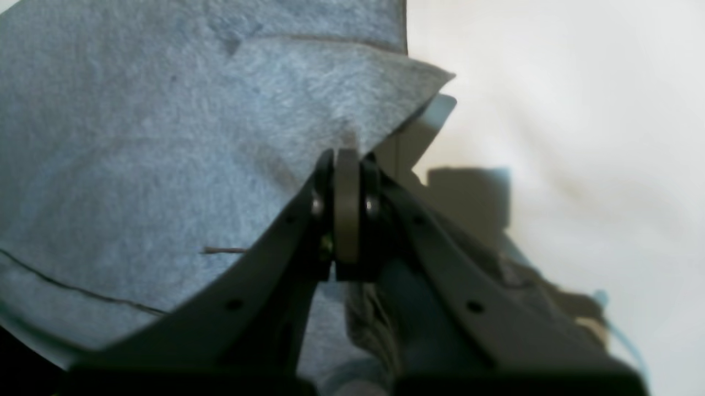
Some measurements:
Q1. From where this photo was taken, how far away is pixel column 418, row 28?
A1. 6.0 inches.

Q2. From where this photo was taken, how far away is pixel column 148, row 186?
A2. 9.2 inches.

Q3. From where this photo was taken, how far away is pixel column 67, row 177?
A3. 10.4 inches.

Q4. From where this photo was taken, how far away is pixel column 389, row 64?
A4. 5.2 inches.

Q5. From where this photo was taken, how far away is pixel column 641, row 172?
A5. 5.3 inches.

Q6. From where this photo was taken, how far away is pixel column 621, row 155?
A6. 5.4 inches.

